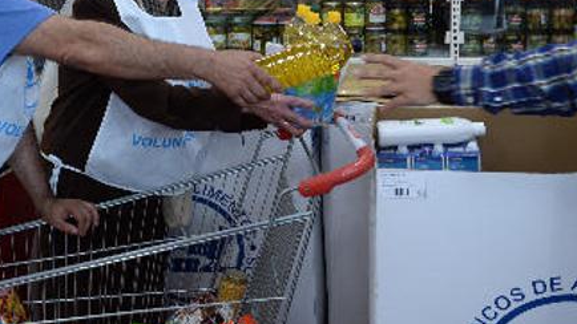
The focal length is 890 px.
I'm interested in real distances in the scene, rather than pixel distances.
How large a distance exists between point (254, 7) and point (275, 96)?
2523 mm

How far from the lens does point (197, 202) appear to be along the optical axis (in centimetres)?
306

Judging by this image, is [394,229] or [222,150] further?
[222,150]

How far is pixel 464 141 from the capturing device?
231 centimetres

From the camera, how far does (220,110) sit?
2.52 metres

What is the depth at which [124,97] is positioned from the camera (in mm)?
2504

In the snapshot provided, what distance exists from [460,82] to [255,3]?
291 cm

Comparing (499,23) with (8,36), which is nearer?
(8,36)

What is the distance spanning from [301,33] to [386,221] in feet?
1.90

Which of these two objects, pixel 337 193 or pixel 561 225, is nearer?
pixel 561 225

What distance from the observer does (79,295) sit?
2.73 meters

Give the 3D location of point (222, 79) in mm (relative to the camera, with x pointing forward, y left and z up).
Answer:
(1932, 142, 180)

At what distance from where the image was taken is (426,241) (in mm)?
2157

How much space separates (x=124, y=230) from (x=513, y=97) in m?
1.48

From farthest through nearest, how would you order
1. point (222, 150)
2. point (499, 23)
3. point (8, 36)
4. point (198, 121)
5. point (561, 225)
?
point (499, 23), point (222, 150), point (198, 121), point (561, 225), point (8, 36)

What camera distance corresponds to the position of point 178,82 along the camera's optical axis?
2.66 metres

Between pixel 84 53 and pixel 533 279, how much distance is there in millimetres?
1167

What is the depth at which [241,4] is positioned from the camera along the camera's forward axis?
4618 mm

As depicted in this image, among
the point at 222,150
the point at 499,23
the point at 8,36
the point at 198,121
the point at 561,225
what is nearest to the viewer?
the point at 8,36

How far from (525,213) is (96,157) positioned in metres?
1.23

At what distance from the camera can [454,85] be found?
178cm

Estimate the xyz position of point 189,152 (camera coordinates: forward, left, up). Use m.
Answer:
(2.76, 0.30, 0.03)

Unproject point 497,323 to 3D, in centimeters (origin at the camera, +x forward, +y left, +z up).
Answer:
(218, -51, -40)
